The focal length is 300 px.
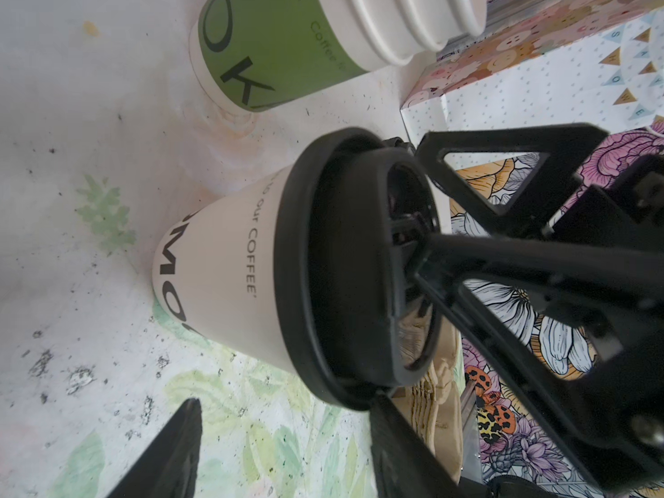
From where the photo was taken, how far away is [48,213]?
0.111 metres

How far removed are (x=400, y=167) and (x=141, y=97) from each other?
14.0 centimetres

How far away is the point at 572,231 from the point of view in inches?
6.65

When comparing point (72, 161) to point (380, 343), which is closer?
point (380, 343)

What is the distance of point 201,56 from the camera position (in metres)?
0.165

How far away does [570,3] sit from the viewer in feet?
1.440

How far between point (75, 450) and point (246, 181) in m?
0.160

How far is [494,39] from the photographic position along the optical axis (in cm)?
50.3

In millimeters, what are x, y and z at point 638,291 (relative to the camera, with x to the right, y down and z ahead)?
(65, 8, 77)

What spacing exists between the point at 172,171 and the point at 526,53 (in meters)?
0.438

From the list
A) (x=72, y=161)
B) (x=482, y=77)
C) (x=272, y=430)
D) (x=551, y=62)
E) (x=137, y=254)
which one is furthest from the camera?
(x=482, y=77)

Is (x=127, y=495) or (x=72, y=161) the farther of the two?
(x=72, y=161)

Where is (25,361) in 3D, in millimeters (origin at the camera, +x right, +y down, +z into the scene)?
(-120, 41, 102)

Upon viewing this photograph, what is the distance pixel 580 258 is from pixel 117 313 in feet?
0.556

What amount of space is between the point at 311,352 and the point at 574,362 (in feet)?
2.490

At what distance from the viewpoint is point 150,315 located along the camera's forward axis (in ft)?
0.474

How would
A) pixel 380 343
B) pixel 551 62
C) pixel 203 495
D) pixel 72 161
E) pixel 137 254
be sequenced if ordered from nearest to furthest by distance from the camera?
pixel 380 343, pixel 72 161, pixel 137 254, pixel 203 495, pixel 551 62

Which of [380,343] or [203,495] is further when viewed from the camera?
[203,495]

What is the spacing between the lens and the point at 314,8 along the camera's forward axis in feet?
0.405

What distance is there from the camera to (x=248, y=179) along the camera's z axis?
206 mm

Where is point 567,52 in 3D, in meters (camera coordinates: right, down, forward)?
(0.255, -0.204, 0.374)

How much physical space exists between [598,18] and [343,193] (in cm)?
44.9

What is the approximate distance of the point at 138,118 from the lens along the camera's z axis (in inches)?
5.67
